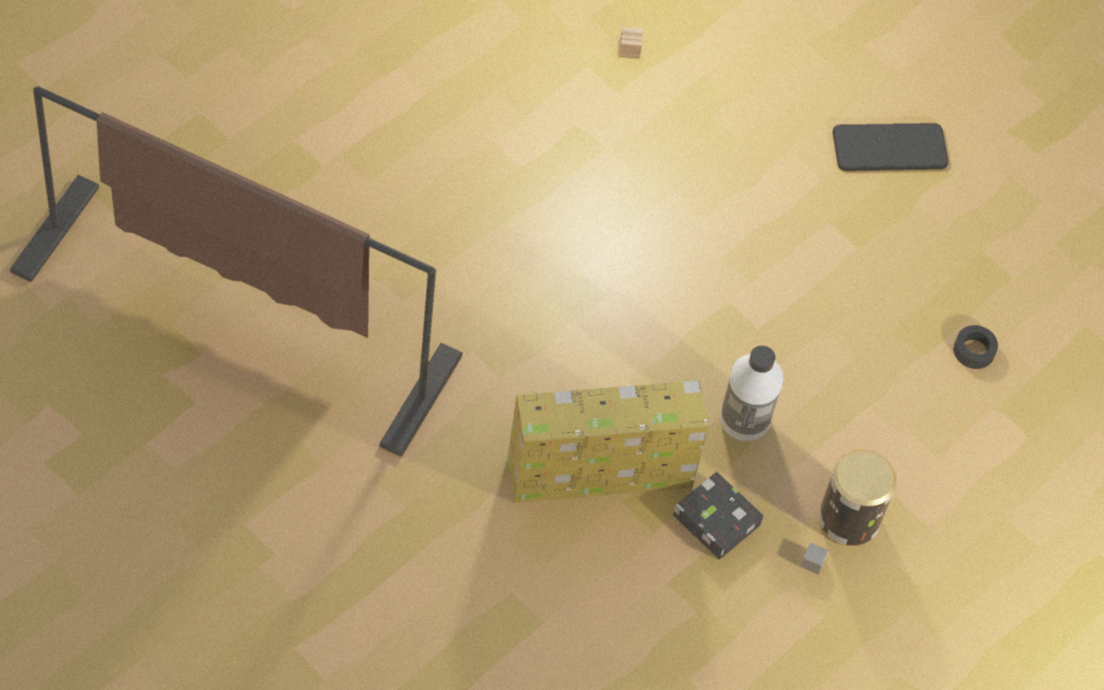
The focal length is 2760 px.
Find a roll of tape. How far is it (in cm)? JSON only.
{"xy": [972, 357], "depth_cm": 339.9}
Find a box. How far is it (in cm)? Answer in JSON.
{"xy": [718, 515], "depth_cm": 324.7}
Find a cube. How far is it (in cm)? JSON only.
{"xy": [814, 558], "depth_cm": 323.2}
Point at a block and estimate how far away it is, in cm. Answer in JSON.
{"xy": [630, 42], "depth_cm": 359.8}
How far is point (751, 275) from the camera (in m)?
3.458
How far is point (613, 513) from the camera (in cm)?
326.8
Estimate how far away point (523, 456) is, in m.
3.167
